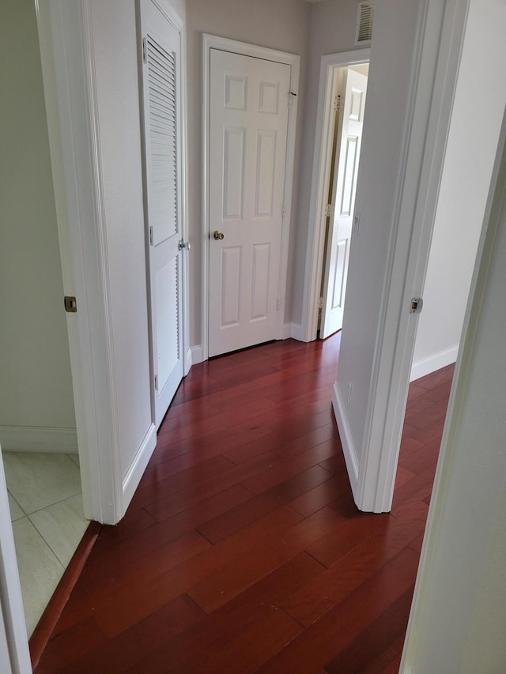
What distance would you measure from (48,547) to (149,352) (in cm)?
94

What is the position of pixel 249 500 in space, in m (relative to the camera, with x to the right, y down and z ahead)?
(-0.02, 0.72, 2.17)

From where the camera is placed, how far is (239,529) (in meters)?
2.00

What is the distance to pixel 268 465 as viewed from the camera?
2422 mm

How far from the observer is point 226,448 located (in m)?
2.56

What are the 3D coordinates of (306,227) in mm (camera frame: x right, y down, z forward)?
(419, -856, 3883)

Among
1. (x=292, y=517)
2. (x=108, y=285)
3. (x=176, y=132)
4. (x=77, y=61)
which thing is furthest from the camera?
(x=176, y=132)

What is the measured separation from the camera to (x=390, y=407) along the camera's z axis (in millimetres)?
1977

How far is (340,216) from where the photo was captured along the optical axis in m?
4.02

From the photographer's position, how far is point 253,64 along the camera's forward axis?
10.7ft

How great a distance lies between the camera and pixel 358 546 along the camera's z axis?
1.94 metres

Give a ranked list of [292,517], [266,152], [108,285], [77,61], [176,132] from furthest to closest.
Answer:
1. [266,152]
2. [176,132]
3. [292,517]
4. [108,285]
5. [77,61]

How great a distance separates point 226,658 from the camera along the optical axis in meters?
1.48

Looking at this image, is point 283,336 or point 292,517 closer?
point 292,517

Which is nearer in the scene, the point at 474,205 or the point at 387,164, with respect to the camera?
the point at 387,164

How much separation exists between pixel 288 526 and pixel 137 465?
0.71m

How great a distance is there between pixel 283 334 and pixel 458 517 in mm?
3099

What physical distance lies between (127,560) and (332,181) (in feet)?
10.1

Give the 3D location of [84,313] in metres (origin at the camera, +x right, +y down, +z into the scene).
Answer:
(-0.58, -0.08, 1.71)

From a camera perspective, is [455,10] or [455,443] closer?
[455,443]

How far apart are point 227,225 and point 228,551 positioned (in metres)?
2.27

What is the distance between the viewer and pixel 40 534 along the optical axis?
1.91 m

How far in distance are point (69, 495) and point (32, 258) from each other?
1046 mm
